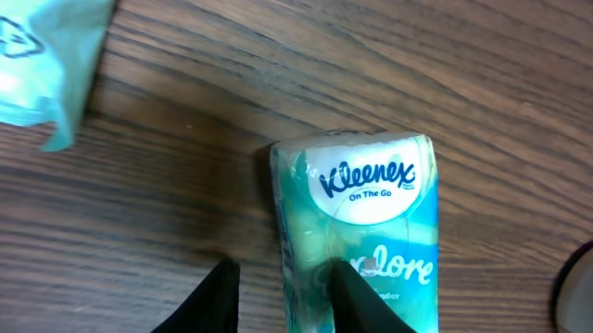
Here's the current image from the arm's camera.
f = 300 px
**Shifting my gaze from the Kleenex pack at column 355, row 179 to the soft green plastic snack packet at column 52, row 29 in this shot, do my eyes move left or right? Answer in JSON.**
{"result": "left"}

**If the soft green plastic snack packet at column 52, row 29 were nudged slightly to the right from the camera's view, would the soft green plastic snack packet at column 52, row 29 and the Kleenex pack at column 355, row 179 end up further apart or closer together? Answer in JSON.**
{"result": "closer together"}

